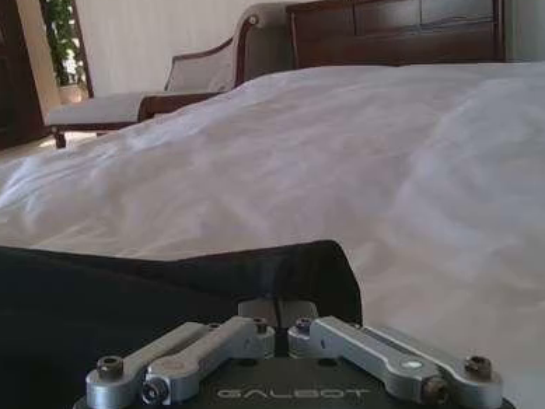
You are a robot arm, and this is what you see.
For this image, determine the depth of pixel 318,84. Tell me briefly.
From where the picture was taken, pixel 318,84 is about 1.27 meters away.
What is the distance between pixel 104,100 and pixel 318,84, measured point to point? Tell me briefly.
As the crow flies, pixel 104,100 to pixel 318,84 is 3.13 meters.
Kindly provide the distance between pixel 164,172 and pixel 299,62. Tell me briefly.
The estimated distance from pixel 299,62 to pixel 164,172 is 2.66 meters.
